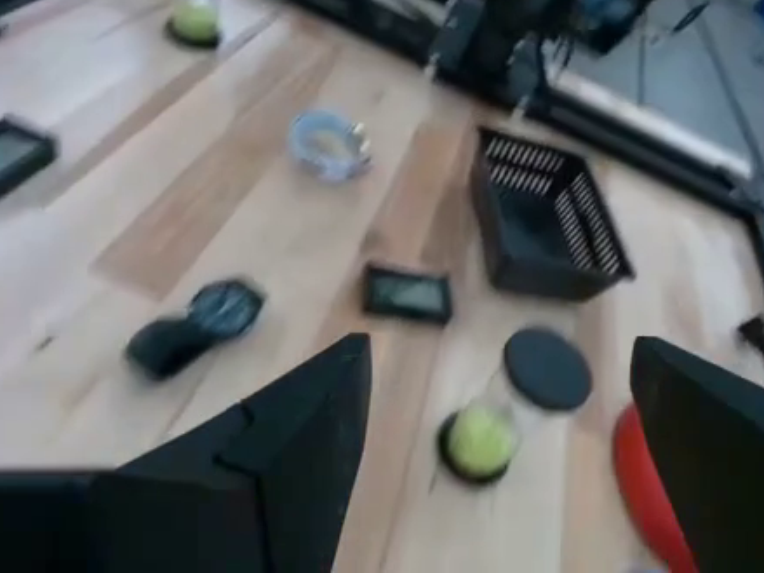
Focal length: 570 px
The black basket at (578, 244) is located 40.1cm from the end effector's fingertips.
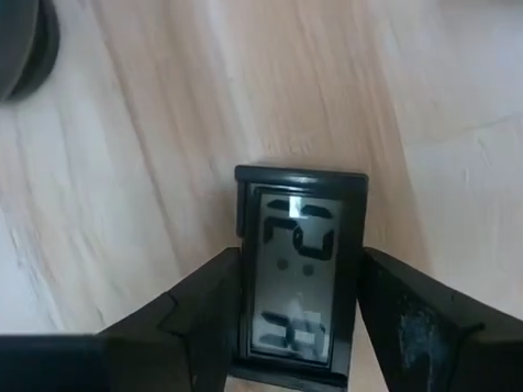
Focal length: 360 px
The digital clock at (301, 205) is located 2.3cm from the end effector's fingertips.
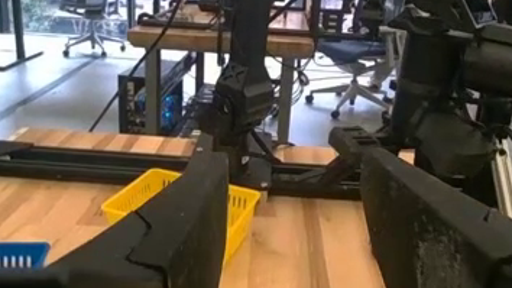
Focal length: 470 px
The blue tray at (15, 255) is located 41.9cm from the end effector's fingertips.
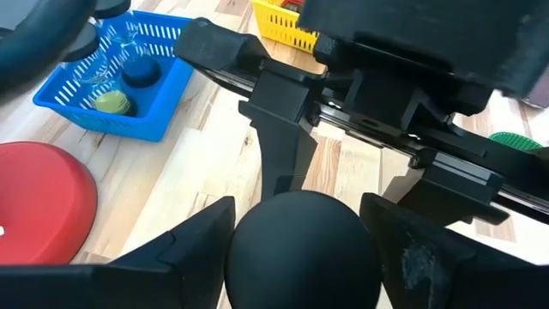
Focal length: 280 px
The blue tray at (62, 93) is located 28.3cm from the end effector's fingertips.
